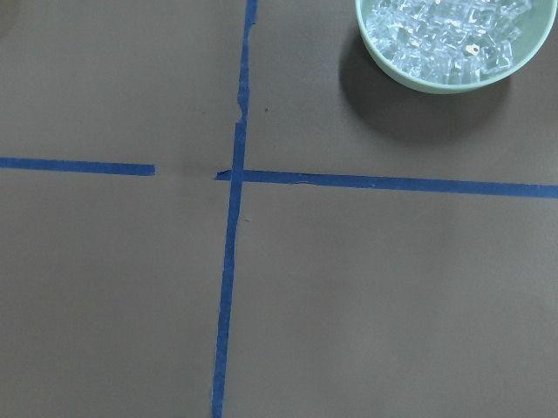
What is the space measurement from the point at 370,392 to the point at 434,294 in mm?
92

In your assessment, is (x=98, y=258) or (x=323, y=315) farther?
(x=98, y=258)

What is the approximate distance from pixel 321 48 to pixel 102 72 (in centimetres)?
19.5

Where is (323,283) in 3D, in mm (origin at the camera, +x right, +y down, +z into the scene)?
(35, 62, 327)

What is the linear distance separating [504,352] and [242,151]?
26.1 cm

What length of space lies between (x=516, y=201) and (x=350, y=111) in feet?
0.488

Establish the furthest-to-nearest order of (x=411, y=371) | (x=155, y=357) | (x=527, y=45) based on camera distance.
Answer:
(x=155, y=357), (x=411, y=371), (x=527, y=45)

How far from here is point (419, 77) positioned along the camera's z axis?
0.297m

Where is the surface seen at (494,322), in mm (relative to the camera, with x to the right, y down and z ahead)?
(166, 89, 311)

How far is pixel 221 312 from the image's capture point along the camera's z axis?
0.333 metres

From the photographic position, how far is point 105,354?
1.116 ft

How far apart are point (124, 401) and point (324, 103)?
11.81 inches

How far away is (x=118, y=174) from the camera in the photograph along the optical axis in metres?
0.351

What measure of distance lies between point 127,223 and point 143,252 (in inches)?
1.13

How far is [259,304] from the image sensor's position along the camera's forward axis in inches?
13.01

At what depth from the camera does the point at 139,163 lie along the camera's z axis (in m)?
0.350

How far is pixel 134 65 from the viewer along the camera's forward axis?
35.7cm

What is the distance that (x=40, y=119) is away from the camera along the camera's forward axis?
36.2 centimetres

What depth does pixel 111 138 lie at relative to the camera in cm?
35.4

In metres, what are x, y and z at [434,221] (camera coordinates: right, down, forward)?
(0.123, 0.011, 0.322)

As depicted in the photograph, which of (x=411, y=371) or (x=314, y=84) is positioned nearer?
(x=411, y=371)

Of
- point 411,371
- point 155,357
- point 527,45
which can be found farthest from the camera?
point 155,357

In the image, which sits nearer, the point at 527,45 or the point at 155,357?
the point at 527,45
